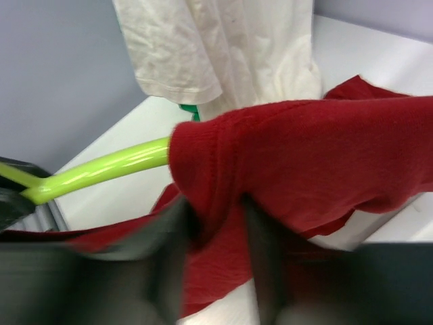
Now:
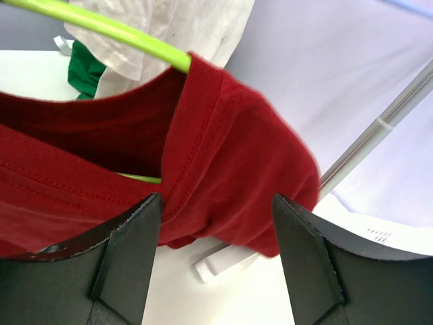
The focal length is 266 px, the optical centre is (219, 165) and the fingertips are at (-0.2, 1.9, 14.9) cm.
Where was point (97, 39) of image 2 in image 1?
[166, 88]
